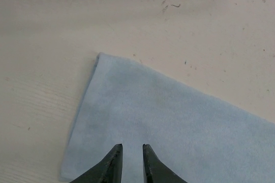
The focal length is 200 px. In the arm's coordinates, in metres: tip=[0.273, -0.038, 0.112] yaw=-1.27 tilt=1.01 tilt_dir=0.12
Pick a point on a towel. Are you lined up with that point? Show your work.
Towel: pixel (181, 128)
Spot straight below the gripper: (113, 145)
Gap right in the image ~ 0.094 m
Gap up in the image ~ 0.024 m
Image right, in the arm's axes = (cos(yaw), sin(yaw)) = (cos(-1.27), sin(-1.27)) = (0.296, -0.955)
Image up, in the arm's axes = (-sin(yaw), cos(yaw)) = (0.955, 0.296)
Move = gap right * image right + gap up * image up = 0.094 * (0.296, -0.955) + 0.024 * (0.955, 0.296) = (0.051, -0.083) m
Goal = tip + move = (0.273, -0.038) + (0.051, -0.083) = (0.324, -0.121) m
Length of the move = sqrt(0.051**2 + (-0.083)**2) = 0.097 m
Lined up (within 0.02 m)? 0.097 >= 0.02, so no
